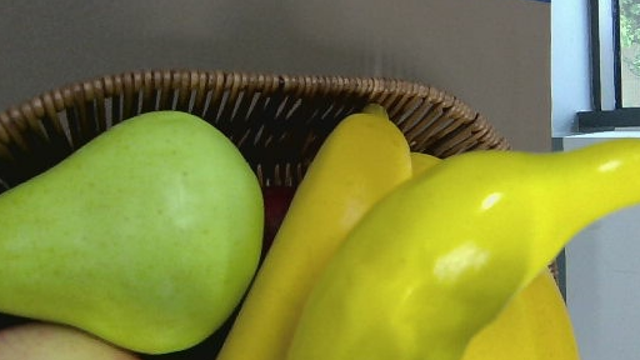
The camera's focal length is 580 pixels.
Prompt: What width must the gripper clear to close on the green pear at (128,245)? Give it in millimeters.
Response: 84

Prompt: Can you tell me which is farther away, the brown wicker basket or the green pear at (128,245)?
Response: brown wicker basket

